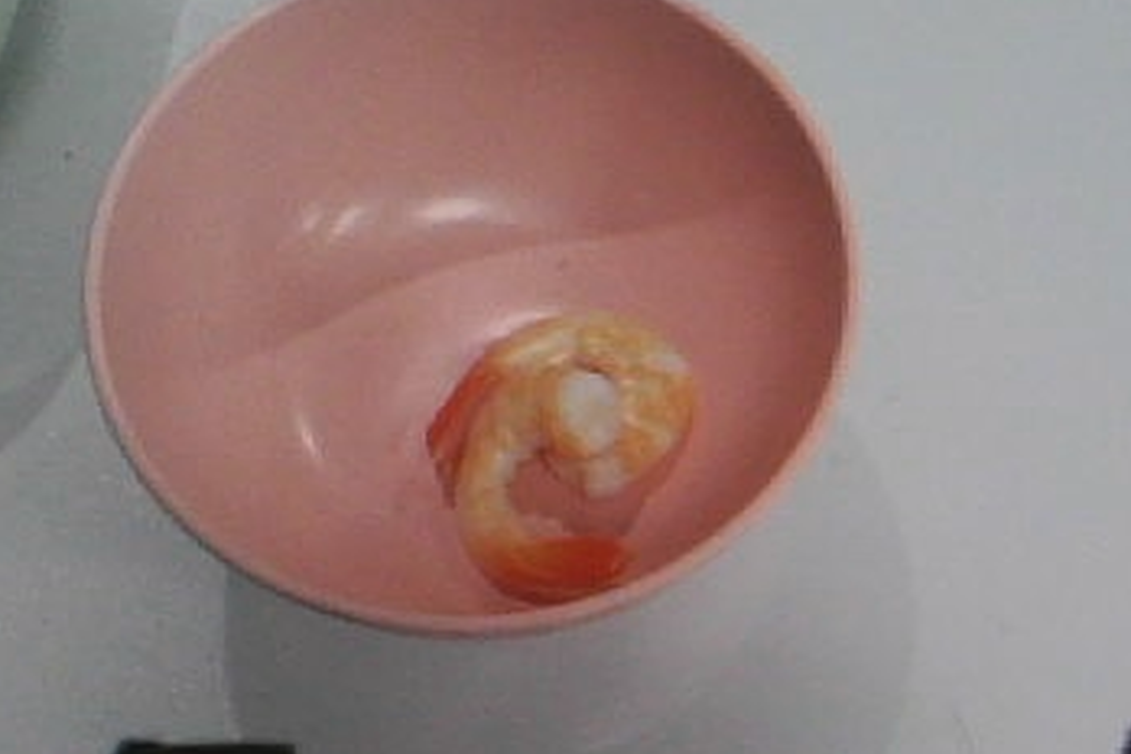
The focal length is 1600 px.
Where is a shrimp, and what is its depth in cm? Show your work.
Pixel: (586, 391)
Edge pixels: (446, 402), (634, 484)
Size in the image = sqrt((634 - 446)^2 + (484 - 402)^2) = 205 px
Physical size ≈ 4.3 cm
Distance from the camera = focal length * physical size / size in the image = 1600 * 4.3 / 205 = 33.6 cm
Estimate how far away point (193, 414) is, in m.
0.294
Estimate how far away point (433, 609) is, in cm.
30.0
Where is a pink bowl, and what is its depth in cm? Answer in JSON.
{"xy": [437, 151], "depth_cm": 33.1}
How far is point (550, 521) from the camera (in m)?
0.311
